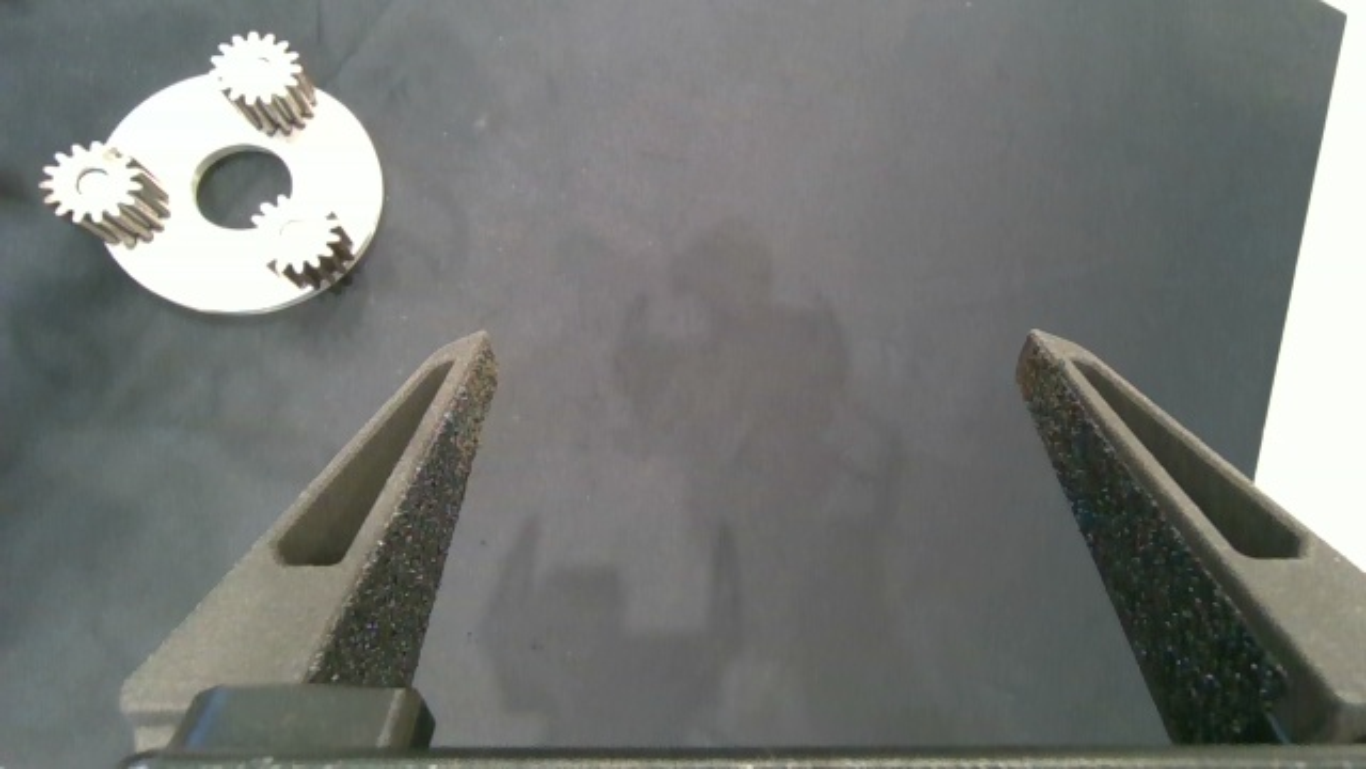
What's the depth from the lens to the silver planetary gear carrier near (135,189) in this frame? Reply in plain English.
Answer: 33.9 cm from the camera.
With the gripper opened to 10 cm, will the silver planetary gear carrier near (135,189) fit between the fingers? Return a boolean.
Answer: False
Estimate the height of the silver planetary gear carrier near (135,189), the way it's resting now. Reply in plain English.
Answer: It stands 4.0 cm high.
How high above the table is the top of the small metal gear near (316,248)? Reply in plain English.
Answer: Its top is 2.3 cm up.
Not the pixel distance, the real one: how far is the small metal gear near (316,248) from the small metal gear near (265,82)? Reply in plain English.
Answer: Just about 8.7 cm.
